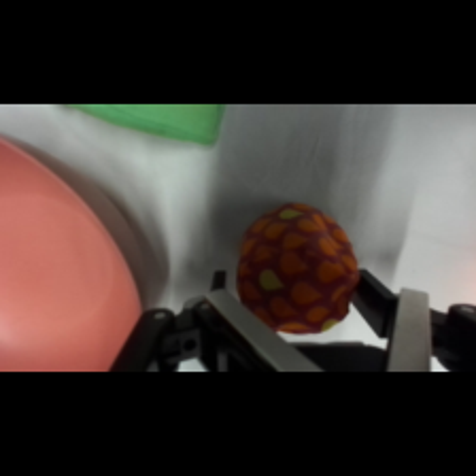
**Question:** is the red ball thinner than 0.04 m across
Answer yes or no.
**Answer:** no

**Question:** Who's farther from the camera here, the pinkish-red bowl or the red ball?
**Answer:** the pinkish-red bowl

